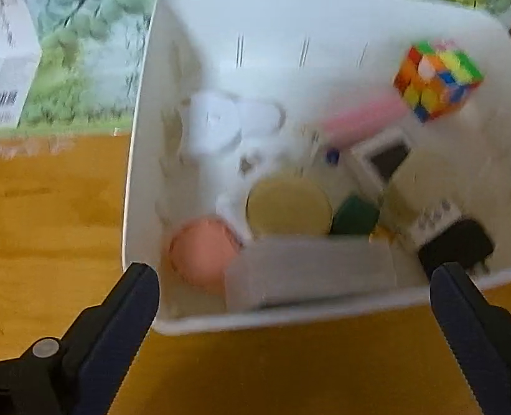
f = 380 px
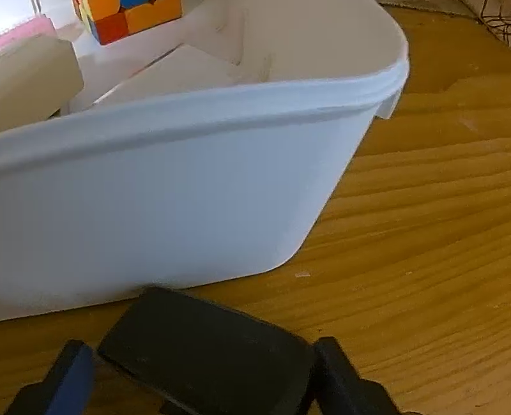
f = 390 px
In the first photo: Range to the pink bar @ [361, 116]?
~0.289 metres
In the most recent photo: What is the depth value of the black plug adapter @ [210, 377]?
~0.094 metres
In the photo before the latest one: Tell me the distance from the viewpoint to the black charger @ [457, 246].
~0.251 metres
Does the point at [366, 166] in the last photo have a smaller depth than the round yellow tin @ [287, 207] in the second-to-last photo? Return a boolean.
true
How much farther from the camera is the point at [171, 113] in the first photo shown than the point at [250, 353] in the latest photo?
0.194 metres
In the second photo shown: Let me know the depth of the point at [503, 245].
~0.154 metres
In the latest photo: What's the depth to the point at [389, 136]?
~0.181 metres
